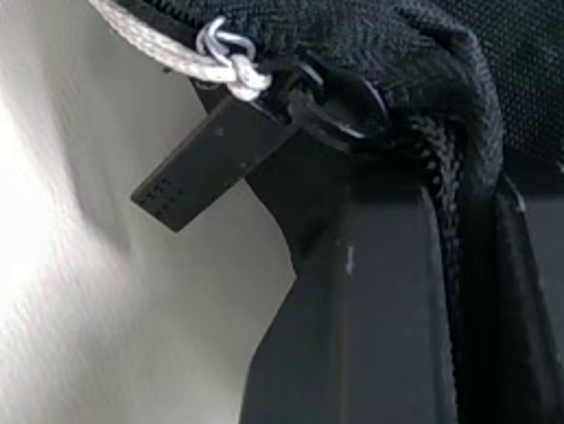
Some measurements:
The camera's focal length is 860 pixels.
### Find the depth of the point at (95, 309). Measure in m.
Somewhere near 0.128 metres.

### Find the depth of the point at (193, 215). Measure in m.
Somewhere near 0.110 metres.

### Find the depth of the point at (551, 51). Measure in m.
Somewhere near 0.098 metres.

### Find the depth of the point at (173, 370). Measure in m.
Somewhere near 0.131 metres.

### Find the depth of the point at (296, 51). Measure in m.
Somewhere near 0.078 metres.

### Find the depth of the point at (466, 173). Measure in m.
Somewhere near 0.078 metres.

